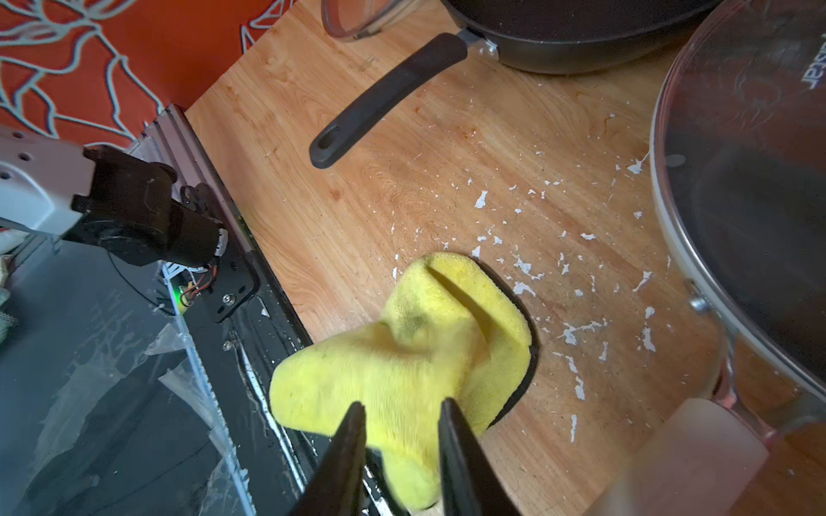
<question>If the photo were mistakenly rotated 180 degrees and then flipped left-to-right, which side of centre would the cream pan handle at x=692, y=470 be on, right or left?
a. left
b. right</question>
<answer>b</answer>
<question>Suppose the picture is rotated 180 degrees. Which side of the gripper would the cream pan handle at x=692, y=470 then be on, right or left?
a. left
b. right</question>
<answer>a</answer>
